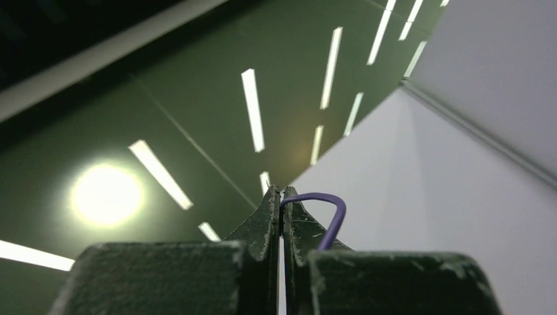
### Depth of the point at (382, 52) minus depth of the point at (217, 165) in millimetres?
Along the depth axis, the point at (382, 52) lies beyond the point at (217, 165) by 349mm.

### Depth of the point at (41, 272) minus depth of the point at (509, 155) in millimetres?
Along the depth axis, the point at (41, 272) lies beyond the point at (509, 155) by 187mm.

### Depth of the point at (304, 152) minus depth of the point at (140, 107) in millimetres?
Along the depth axis, the point at (304, 152) lies beyond the point at (140, 107) by 239mm.

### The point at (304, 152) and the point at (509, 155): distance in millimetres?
The distance of the point at (304, 152) from the point at (509, 155) is about 786mm.

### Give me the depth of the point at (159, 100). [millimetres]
Seen from the camera, the point at (159, 100) lies at a depth of 1157mm.

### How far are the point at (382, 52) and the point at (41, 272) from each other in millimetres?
Measured in 3D, the distance from the point at (382, 52) to the point at (41, 272) is 1794mm.

